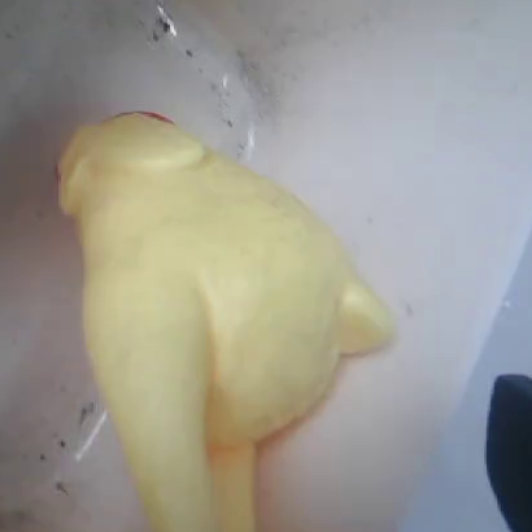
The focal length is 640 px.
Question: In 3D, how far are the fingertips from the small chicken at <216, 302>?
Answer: It's 63mm.

